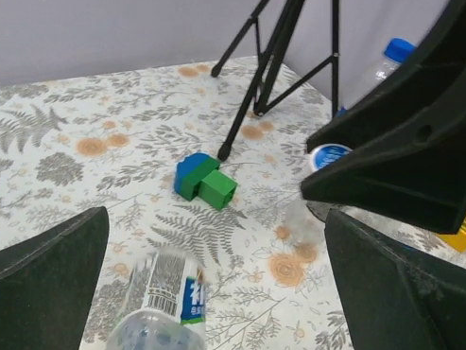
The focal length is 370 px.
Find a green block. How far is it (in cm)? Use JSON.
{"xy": [218, 188], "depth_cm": 47.8}
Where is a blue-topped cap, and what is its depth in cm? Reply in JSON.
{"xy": [399, 49], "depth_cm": 41.8}
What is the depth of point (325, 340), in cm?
39.5
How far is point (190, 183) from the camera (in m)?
0.47
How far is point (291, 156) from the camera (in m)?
0.61
